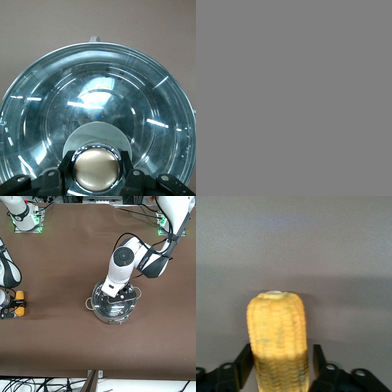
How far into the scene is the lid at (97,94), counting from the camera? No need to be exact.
The image puts the lid at (97,94) at a depth of 23 centimetres.
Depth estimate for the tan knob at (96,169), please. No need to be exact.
The depth of the tan knob at (96,169) is 13 centimetres.
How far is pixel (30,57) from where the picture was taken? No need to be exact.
The image puts pixel (30,57) at a depth of 32 centimetres.
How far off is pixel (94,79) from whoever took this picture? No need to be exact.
Pixel (94,79) appears at a camera distance of 23 centimetres.
